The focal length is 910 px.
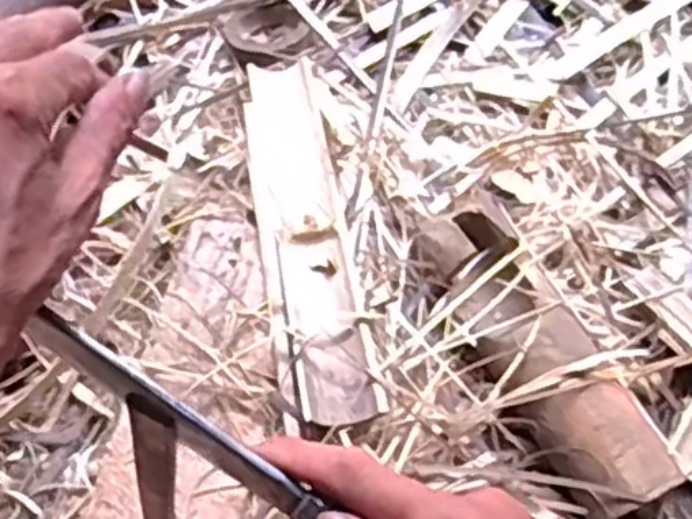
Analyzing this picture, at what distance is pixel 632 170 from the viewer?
843 mm

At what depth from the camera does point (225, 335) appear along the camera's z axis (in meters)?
0.76

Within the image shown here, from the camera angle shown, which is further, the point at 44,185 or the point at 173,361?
the point at 173,361

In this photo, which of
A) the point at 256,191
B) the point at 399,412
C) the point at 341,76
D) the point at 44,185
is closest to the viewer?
the point at 44,185

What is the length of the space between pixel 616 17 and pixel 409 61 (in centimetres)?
22.0

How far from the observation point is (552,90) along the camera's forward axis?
91.8cm

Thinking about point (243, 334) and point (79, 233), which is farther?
point (243, 334)

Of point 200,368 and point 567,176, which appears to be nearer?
point 200,368

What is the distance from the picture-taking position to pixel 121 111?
33.9 centimetres

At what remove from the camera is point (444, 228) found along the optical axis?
0.79 m

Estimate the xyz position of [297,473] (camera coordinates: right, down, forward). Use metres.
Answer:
(-0.017, 0.075, 0.322)

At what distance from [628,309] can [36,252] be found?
63.7cm

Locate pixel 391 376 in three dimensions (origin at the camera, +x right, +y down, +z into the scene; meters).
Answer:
(0.038, 0.097, 0.755)

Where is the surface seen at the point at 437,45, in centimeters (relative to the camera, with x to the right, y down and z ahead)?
(9.6, -22.4, 95.0)

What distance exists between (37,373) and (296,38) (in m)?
0.43

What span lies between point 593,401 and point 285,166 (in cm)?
34.0

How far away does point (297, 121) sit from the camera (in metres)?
0.86

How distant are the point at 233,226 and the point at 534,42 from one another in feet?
1.27

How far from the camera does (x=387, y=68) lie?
0.92 meters

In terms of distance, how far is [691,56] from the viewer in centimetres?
92.3

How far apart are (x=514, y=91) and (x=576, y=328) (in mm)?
278

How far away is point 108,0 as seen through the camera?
1004 mm

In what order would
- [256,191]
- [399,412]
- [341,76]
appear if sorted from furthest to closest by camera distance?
1. [341,76]
2. [256,191]
3. [399,412]
